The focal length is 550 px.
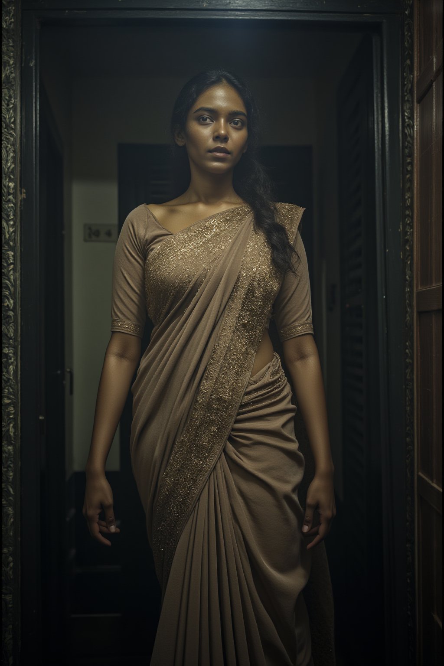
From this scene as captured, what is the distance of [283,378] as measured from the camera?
1361 millimetres

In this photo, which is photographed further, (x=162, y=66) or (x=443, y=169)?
(x=162, y=66)

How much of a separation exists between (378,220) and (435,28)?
445 millimetres

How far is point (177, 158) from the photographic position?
4.78 feet

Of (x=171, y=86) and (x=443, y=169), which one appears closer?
(x=443, y=169)

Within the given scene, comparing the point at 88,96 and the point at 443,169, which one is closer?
the point at 443,169

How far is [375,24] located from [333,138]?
0.30 m

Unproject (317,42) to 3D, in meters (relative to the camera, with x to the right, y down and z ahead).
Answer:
(0.26, -0.79, 1.50)

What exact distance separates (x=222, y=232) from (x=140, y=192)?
12.2 inches

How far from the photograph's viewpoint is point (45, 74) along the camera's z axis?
56.4 inches

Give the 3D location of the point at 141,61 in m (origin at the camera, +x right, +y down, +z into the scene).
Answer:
(-0.22, -0.74, 1.50)

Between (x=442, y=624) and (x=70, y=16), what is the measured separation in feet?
5.58

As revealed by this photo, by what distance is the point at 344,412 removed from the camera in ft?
5.09

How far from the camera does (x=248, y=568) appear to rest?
1262 millimetres

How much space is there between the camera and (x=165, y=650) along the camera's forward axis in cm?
125

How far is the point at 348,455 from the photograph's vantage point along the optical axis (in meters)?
1.54

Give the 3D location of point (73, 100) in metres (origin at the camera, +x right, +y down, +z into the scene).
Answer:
(-0.41, -0.65, 1.52)

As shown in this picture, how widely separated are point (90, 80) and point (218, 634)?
1454mm

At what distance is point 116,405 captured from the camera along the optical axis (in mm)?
1371

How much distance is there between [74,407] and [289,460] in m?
0.61

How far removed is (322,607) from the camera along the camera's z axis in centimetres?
142
